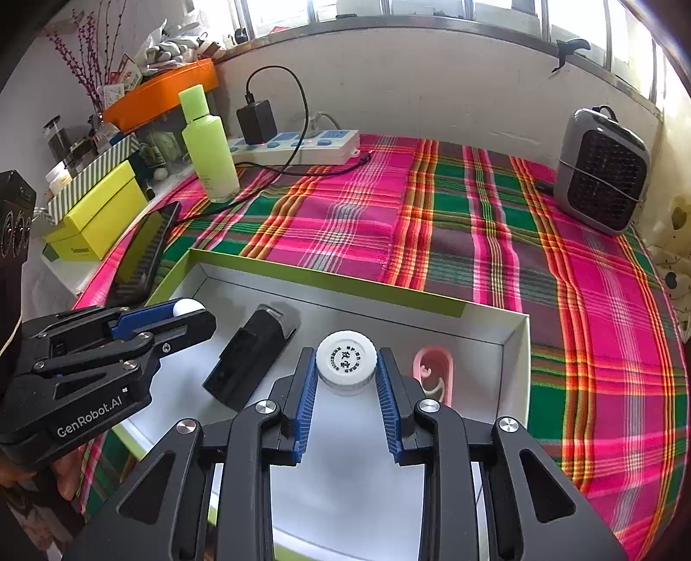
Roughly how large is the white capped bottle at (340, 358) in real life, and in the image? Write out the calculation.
Actual span ≈ 2.7 cm
Opposite edges: (316, 354), (376, 365)
Span in the image = sqrt((376 - 316)^2 + (365 - 354)^2) = 61 px
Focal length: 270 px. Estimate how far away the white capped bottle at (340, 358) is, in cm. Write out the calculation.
Depth = focal length * actual span / span in the image = 270 * 2.7 / 61 = 12.0 cm
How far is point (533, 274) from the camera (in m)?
0.18
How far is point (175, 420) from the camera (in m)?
0.14
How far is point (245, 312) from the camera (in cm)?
18.6
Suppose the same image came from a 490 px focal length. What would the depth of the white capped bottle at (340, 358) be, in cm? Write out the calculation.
Depth = focal length * actual span / span in the image = 490 * 2.7 / 61 = 21.7 cm
